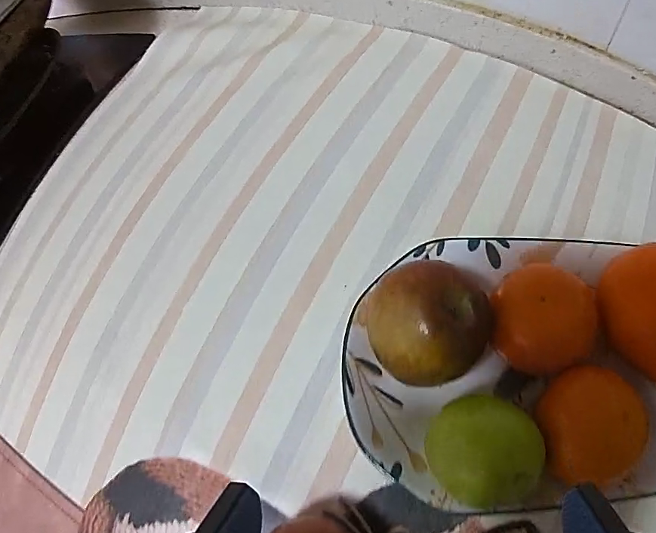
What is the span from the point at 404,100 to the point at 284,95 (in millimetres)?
101

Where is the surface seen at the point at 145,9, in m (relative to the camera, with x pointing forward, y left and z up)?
(0.504, 0.247, 0.342)

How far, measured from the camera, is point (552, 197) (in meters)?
0.31

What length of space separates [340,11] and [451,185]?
234 mm

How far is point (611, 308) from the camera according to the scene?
0.21m

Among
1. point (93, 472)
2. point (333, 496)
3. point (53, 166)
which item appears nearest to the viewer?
point (333, 496)

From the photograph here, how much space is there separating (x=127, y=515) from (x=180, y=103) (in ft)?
1.11

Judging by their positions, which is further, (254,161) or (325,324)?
(254,161)

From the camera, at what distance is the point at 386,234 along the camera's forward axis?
307mm

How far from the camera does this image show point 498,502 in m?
0.18

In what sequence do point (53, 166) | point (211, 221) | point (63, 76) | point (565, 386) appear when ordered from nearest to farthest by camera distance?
point (565, 386), point (211, 221), point (53, 166), point (63, 76)

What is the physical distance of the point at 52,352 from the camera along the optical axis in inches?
12.12

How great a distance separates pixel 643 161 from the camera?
12.34 inches

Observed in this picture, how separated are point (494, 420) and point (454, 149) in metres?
0.21

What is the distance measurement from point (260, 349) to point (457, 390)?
122 mm

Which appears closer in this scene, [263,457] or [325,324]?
[263,457]

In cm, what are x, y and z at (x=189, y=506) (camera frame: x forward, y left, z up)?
(24.7, 9.1, -14.0)

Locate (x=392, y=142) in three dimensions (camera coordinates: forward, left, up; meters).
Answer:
(0.342, -0.045, 0.095)

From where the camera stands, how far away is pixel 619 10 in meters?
0.27

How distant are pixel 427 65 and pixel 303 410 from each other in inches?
12.01

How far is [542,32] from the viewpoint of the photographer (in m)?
0.33

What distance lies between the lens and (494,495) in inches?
7.04

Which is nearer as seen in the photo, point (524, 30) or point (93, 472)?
point (93, 472)
